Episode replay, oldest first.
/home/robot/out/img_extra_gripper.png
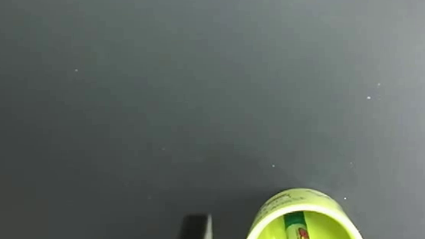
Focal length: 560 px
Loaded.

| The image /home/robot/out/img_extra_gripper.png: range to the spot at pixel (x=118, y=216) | 19.0 inches. |
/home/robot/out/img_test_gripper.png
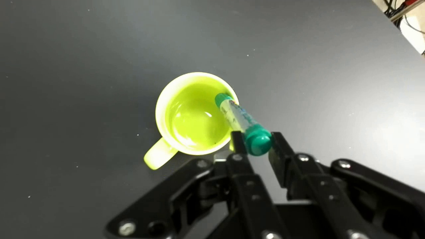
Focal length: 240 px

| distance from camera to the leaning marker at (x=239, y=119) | 7.6 inches. |
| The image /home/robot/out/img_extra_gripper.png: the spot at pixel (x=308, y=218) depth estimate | 17.9 inches. |
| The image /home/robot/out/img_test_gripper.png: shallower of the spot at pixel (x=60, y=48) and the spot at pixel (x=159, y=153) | The spot at pixel (x=159, y=153). |
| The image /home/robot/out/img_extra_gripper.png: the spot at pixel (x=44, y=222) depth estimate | 19.3 inches. |
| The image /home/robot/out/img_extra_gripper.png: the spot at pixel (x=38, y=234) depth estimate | 19.3 inches. |
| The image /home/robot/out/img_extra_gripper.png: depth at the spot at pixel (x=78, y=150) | 19.1 inches. |
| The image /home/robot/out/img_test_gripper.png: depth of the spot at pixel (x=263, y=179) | 13.3 inches. |
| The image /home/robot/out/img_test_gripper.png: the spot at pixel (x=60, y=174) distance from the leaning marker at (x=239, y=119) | 10.7 inches. |
